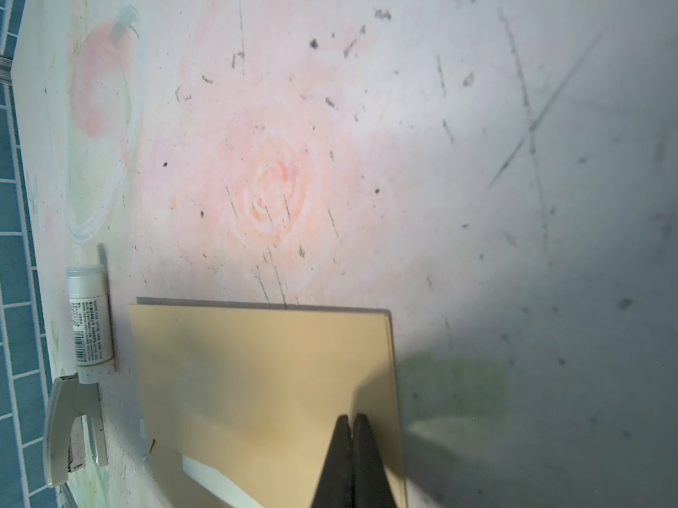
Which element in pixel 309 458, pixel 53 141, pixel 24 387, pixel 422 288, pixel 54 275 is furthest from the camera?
pixel 24 387

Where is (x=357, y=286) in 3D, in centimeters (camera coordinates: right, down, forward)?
(0.6, 1.0, 9.4)

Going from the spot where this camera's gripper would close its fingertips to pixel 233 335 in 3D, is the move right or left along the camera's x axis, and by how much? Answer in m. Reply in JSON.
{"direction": "left", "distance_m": 0.053}

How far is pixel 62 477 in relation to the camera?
29.7 centimetres

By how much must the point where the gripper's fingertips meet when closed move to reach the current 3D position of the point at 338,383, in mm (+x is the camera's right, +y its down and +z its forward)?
(-2, -11, 8)

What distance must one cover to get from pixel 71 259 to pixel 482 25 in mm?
457

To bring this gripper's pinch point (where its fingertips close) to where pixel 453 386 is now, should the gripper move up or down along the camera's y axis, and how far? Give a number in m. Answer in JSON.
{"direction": "up", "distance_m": 0.021}

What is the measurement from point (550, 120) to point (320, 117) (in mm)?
67

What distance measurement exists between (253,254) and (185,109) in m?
0.09

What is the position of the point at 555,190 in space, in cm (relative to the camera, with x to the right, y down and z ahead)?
(4.7, -1.3, 6.0)

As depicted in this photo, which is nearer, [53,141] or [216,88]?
[216,88]

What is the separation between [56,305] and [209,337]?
47.1 centimetres

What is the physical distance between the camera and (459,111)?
0.236 ft

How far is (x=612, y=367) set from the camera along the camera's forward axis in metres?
0.06

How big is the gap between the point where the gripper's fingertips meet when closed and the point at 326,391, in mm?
15

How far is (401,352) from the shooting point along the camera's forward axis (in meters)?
0.09

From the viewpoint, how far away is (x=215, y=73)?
5.42 inches

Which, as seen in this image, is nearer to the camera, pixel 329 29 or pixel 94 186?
pixel 329 29

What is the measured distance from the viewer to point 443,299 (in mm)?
76

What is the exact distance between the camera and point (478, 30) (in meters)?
0.07

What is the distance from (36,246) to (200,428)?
1.909 ft

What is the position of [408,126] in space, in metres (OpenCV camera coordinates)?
(0.020, -0.033, 0.080)

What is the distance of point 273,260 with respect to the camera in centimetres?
12.0

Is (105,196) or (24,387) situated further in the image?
(24,387)

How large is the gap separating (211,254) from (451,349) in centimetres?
12.4

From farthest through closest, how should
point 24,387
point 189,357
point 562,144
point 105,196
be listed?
point 24,387 > point 105,196 > point 189,357 > point 562,144

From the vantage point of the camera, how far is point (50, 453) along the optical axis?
0.29 meters
